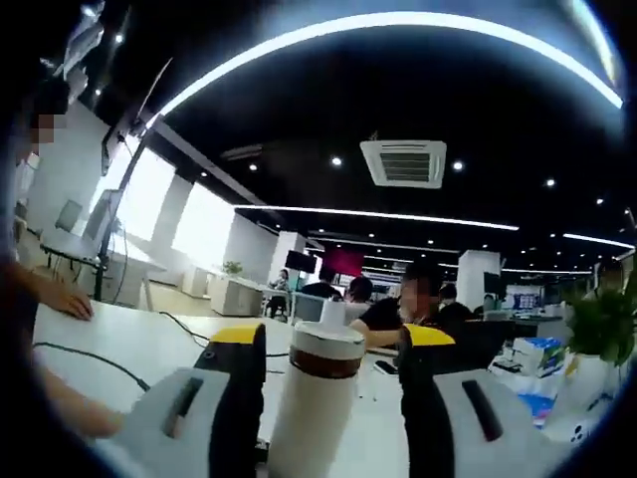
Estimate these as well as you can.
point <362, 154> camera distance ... 9.6 ft
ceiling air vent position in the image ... <403, 162>
